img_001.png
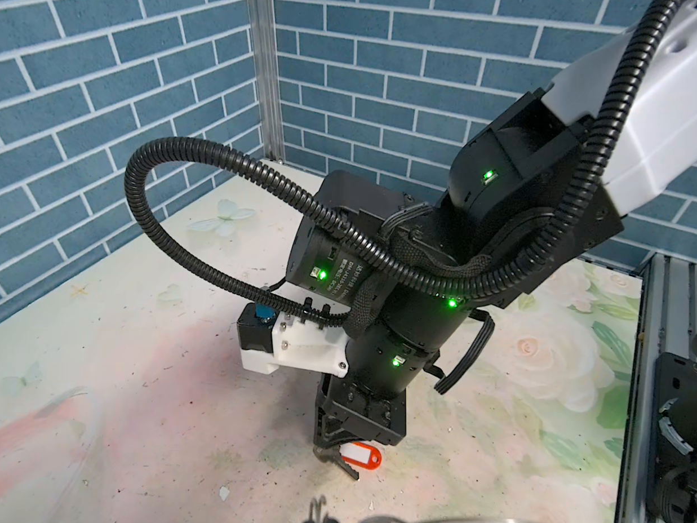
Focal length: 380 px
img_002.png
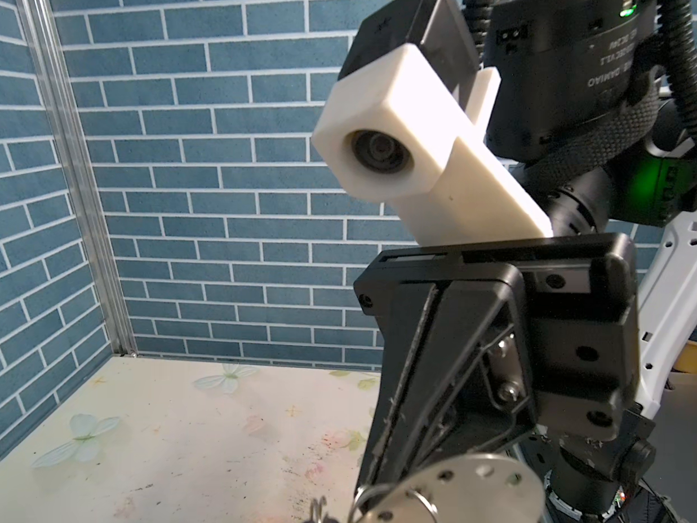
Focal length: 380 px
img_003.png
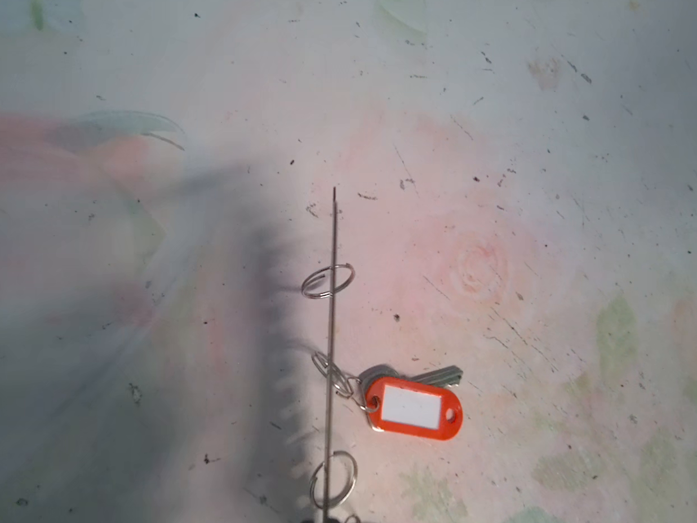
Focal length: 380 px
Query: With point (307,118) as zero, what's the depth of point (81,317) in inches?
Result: Approx. -2.7 inches
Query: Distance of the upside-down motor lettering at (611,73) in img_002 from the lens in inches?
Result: Approx. 6.4 inches
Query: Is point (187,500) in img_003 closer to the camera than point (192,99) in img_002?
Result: Yes
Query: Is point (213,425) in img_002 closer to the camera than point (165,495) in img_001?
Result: No
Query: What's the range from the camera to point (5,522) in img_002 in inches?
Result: Approx. 15.1 inches
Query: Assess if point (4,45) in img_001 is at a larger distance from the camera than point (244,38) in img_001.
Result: No
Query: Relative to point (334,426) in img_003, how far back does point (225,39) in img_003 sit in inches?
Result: Approx. 2.0 inches
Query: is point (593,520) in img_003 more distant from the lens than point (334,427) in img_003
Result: Yes
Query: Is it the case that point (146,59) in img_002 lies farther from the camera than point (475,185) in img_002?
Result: Yes
